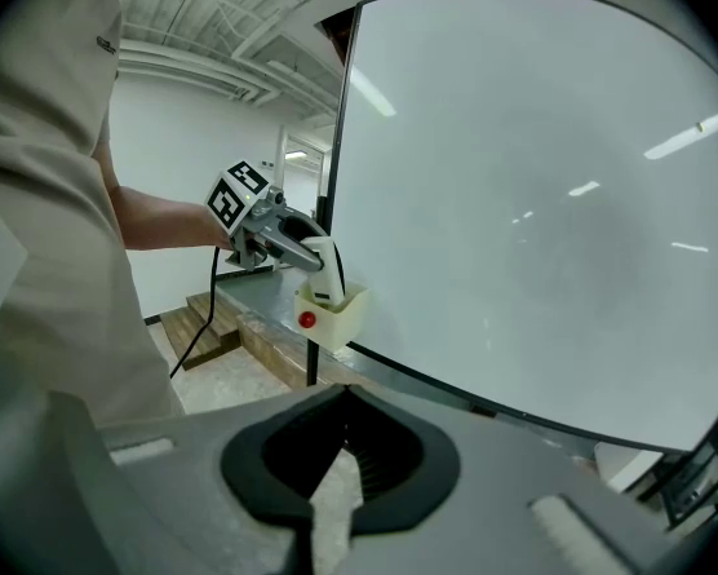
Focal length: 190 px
Comparing how far point (315, 118) and point (329, 332) are from the camera, the farther is point (315, 118).
Comparing how far point (482, 308) and point (298, 122) are from the camera, the farther is point (298, 122).
Comparing how far point (230, 156) and point (477, 247) are from the camera, the farther is point (230, 156).
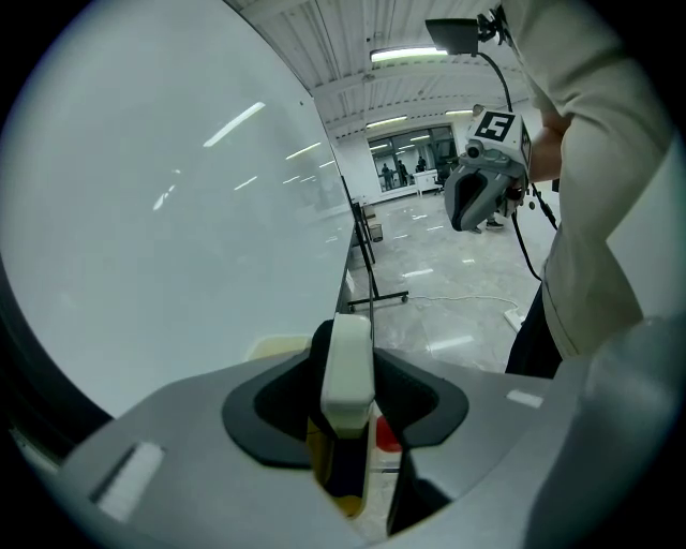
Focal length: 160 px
Comparing how far point (369, 173) and point (444, 323) are from the camera, the farther is point (369, 173).
Comparing how far point (311, 127) and point (372, 353) are from the camera, the farther is point (311, 127).
Comparing how far point (239, 291) and point (261, 292) are from the camera, the farther is point (261, 292).
